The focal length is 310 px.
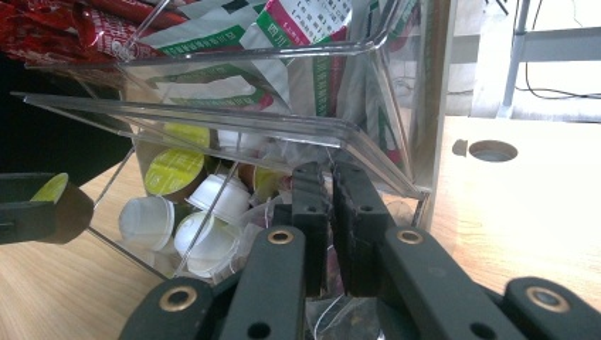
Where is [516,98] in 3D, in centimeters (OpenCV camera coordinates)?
(129.0, -42.9, 181.0)

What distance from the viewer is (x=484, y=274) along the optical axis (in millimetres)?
235

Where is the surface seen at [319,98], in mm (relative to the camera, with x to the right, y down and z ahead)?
(8, -28, 121)

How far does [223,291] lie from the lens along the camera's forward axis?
6.5 cm

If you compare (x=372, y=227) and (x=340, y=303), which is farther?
(x=340, y=303)

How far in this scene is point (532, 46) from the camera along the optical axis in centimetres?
146.4

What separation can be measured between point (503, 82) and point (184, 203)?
201.9 centimetres

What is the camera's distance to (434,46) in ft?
0.385

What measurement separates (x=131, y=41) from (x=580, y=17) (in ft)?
7.208

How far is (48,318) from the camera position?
0.284m

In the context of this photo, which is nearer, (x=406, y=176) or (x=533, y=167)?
(x=406, y=176)

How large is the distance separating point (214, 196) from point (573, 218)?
299 mm

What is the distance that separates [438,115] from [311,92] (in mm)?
55

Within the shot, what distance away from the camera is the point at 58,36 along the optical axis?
0.177m

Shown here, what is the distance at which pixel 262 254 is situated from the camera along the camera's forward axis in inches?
2.62

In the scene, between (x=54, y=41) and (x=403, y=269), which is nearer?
(x=403, y=269)

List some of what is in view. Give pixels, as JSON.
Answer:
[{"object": "organizer", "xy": [396, 106]}]

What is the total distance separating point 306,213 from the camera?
7.9 cm
